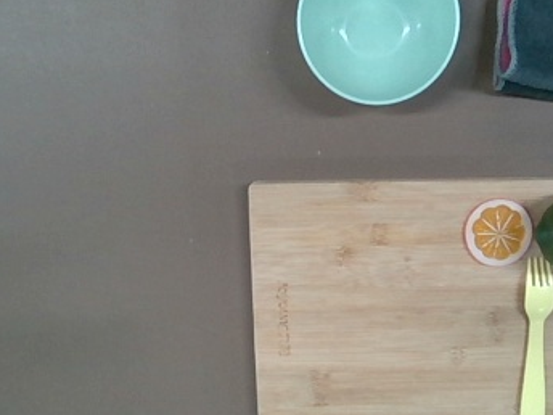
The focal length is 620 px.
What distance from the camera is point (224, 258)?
555 millimetres

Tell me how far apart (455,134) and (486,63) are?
0.205ft

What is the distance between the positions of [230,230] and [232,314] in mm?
77

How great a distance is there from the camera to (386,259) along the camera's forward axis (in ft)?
1.734

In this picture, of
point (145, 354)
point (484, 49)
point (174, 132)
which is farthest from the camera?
point (145, 354)

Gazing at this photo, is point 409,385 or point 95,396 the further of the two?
point 95,396

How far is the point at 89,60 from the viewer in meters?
0.536

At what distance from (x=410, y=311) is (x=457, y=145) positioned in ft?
0.487

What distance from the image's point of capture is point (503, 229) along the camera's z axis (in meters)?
0.510

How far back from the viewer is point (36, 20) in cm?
53.4

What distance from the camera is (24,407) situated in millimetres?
599

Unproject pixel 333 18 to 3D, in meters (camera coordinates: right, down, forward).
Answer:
(0.045, -0.148, 0.491)

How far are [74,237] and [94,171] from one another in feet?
0.205

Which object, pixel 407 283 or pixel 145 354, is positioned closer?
pixel 407 283

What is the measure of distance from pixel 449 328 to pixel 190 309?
0.760 ft

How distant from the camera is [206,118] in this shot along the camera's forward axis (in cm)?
53.5

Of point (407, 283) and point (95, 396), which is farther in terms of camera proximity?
point (95, 396)

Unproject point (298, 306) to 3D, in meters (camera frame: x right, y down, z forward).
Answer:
(0.020, 0.087, 0.543)

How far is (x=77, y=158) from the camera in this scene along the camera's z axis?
55.2 centimetres

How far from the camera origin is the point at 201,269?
0.559 m

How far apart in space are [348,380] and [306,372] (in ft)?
0.126

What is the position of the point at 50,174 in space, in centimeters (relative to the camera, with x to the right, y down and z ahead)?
(-19.5, -2.8, 55.7)

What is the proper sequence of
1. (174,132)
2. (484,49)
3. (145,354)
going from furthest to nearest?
(145,354) → (174,132) → (484,49)
